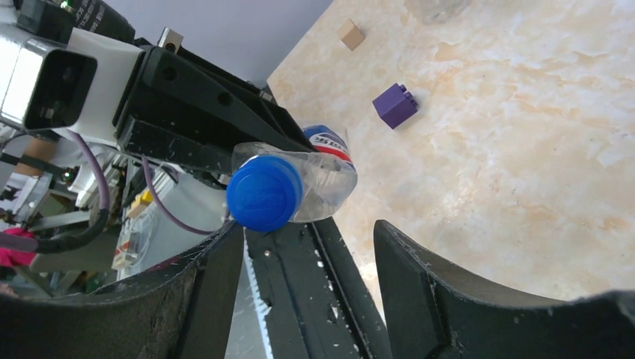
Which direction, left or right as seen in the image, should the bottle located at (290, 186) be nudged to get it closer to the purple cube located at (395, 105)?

right

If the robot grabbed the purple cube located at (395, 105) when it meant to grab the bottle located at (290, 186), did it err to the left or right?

right

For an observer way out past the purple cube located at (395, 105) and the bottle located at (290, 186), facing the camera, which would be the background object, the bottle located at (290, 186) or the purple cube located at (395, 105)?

the bottle

